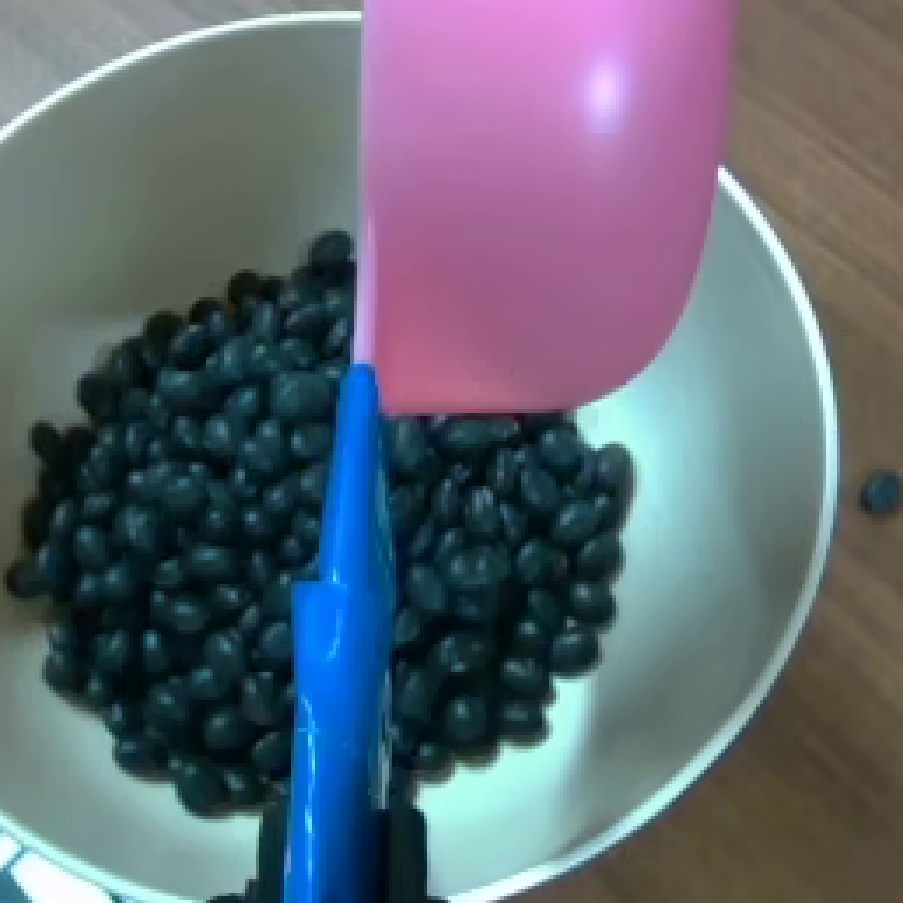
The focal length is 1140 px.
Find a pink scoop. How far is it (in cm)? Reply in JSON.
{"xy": [544, 12], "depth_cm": 11.3}
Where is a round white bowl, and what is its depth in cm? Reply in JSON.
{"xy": [162, 183], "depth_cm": 23.8}
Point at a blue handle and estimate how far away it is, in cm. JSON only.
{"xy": [341, 607], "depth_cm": 9.5}
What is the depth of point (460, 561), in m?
0.225
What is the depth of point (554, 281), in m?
0.124
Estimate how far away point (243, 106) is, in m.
0.229
